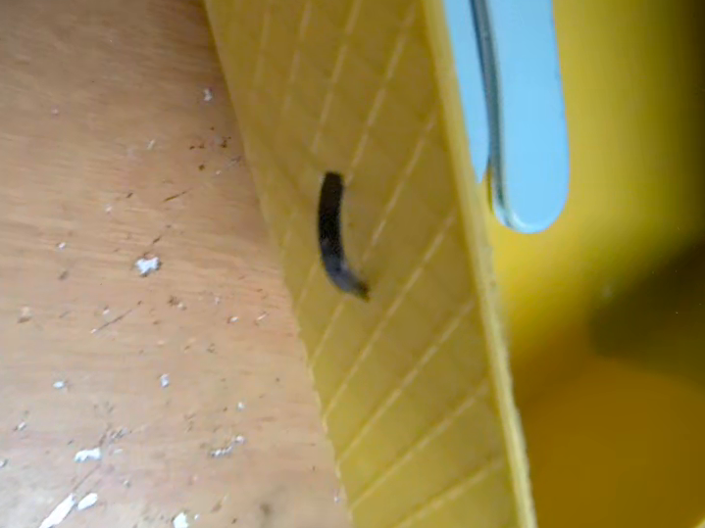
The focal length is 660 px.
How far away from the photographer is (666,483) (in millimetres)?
189

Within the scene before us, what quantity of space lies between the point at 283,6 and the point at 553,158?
0.107 m

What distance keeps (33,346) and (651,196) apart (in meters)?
0.213

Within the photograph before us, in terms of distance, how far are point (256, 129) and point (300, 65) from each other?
0.029 metres

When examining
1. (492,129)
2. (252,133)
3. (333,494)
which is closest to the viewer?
(252,133)

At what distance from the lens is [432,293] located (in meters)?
0.114

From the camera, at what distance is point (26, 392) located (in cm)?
20.1

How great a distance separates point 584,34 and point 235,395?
166 millimetres

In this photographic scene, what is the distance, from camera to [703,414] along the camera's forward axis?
0.206 metres

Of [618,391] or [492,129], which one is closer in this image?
[492,129]

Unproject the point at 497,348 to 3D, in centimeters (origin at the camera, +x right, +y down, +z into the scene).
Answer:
(2.1, 1.2, 10.8)

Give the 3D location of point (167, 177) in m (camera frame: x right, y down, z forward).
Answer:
(-0.064, -0.028, 0.217)

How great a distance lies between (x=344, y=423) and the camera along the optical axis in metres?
0.167

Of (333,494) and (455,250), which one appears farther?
(333,494)

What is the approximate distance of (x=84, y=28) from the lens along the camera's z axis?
190 mm

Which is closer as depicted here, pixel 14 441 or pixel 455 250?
pixel 455 250

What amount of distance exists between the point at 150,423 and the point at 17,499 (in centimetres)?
4.8

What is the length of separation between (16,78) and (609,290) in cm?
20.3

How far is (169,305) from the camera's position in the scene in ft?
0.743

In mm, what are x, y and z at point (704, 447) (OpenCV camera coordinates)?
(91, 45, 196)

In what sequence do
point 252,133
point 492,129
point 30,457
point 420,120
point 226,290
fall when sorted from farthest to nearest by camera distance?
point 226,290 → point 30,457 → point 492,129 → point 252,133 → point 420,120

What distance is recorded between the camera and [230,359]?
24.7 centimetres

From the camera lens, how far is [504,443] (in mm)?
115
